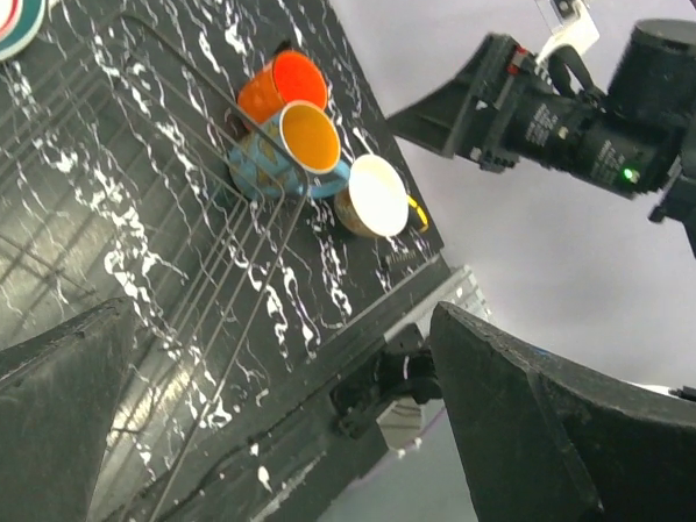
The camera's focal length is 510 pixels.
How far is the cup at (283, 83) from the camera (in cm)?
63.6
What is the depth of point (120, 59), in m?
0.565
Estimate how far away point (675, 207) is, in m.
0.339
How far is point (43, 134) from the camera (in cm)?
49.3
